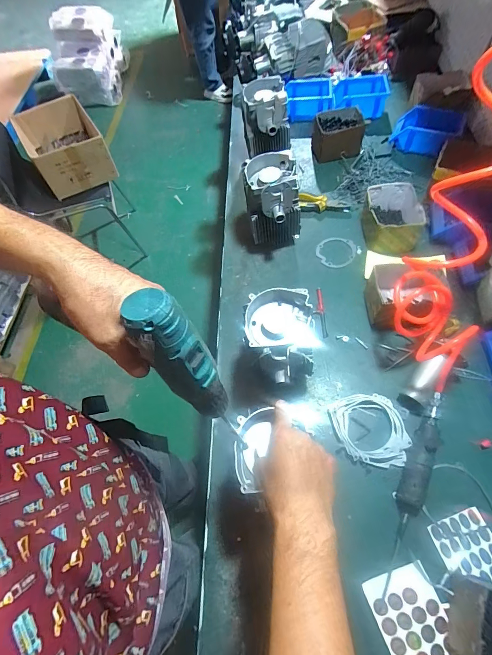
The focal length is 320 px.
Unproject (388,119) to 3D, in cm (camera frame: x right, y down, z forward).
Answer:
(50.3, -73.7, 114.4)

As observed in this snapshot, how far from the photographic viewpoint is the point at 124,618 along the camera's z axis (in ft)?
0.85

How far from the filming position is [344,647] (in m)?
0.25

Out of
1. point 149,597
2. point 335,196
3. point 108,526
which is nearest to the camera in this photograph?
point 108,526

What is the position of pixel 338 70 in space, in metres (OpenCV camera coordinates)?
(0.347, -0.967, 1.215)

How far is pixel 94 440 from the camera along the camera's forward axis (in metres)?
0.33

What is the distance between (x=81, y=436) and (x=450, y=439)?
63.9 centimetres

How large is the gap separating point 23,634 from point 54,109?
1.86m

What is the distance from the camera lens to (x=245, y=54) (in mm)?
1273

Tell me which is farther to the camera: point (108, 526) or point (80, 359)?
point (80, 359)

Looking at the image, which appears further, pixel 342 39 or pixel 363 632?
pixel 342 39

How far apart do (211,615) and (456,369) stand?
0.64 meters

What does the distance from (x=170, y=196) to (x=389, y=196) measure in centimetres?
159.5

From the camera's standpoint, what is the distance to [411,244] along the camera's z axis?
767mm

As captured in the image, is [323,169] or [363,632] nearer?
[363,632]

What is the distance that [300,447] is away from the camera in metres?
0.38

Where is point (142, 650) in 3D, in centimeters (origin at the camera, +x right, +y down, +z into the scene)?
(-10.4, 32.4, 32.3)

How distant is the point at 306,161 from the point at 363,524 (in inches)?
39.07

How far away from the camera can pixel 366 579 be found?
53.8 centimetres

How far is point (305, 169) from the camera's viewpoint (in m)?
1.01

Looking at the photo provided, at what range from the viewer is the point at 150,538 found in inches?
13.53

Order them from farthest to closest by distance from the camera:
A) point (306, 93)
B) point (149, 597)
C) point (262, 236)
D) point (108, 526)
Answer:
1. point (306, 93)
2. point (262, 236)
3. point (149, 597)
4. point (108, 526)

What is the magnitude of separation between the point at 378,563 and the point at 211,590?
288 millimetres
